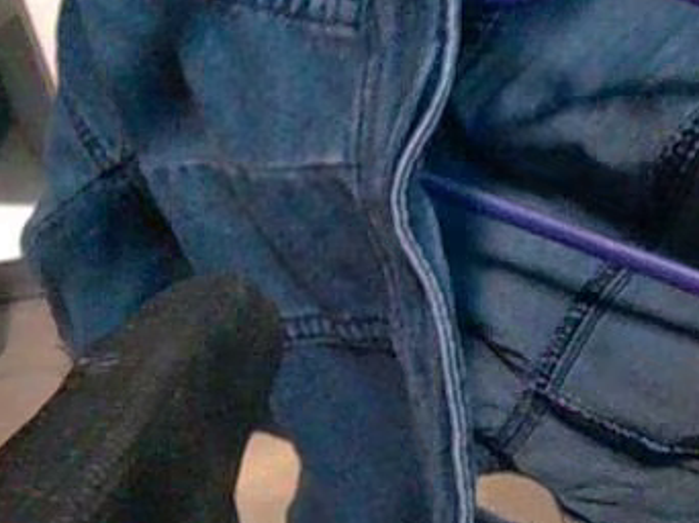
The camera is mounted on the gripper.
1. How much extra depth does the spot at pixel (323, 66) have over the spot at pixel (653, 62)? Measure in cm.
2.6 cm
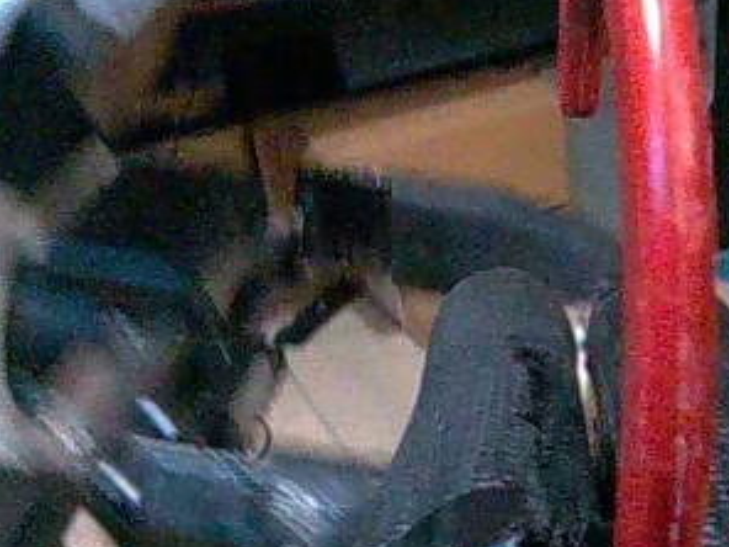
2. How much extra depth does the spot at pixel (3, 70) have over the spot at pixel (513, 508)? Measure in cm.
10.4 cm
